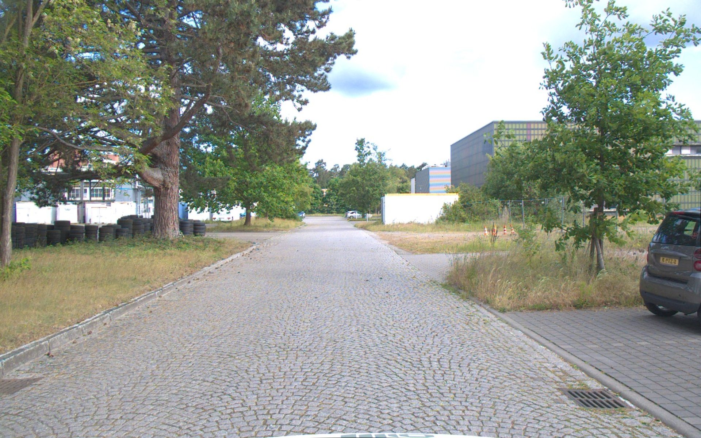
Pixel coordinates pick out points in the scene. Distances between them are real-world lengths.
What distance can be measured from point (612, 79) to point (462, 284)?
4630 millimetres

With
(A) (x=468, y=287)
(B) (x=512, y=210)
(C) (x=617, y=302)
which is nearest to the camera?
(C) (x=617, y=302)

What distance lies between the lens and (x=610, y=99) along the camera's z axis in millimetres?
10858

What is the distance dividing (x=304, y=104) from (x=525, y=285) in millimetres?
15457

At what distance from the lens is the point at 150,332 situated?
8.12 m

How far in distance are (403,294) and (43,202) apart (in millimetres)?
22101

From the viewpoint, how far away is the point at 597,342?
7230 millimetres

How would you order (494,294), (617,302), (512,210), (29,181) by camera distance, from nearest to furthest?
(617,302), (494,294), (29,181), (512,210)

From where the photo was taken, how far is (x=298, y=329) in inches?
312

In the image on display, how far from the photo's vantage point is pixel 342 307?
31.8ft

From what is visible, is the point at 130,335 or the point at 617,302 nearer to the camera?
the point at 130,335

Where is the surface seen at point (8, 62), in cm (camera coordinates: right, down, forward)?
(-652, -273, 1105)

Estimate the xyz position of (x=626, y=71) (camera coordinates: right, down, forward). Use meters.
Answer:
(5.22, -2.65, 11.39)

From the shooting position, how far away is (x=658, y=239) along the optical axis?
27.9ft

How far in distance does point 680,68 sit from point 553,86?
2.47 metres

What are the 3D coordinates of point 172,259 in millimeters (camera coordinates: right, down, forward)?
(-5213, 1194, 16699)

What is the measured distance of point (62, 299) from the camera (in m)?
9.33

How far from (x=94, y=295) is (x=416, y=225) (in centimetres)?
3723

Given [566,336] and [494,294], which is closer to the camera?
[566,336]

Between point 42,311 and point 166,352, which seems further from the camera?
point 42,311

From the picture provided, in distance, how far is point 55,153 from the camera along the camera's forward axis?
22476mm

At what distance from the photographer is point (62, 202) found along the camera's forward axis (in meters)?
27.3

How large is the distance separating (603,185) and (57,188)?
2382 centimetres
